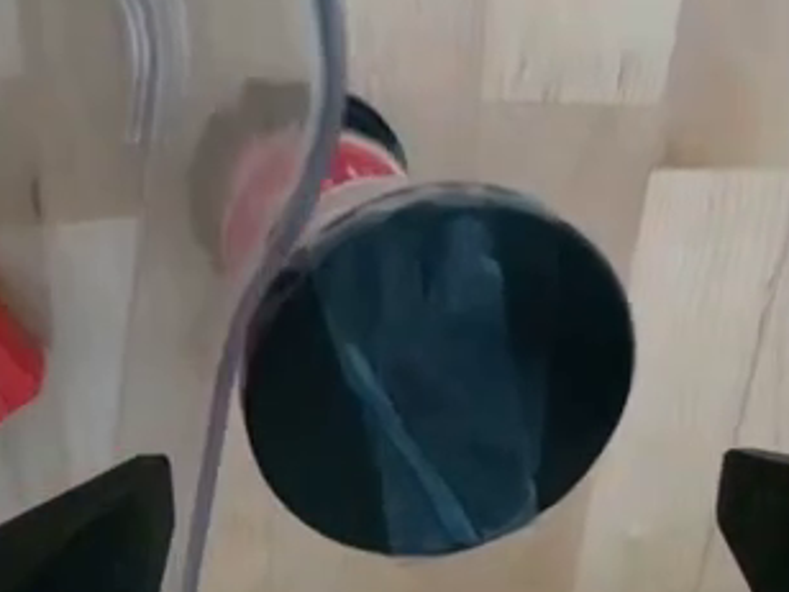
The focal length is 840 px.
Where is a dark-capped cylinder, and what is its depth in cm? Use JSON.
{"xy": [434, 372], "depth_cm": 9.1}
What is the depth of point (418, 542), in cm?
10.0
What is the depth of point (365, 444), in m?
0.093
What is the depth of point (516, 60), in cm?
18.4
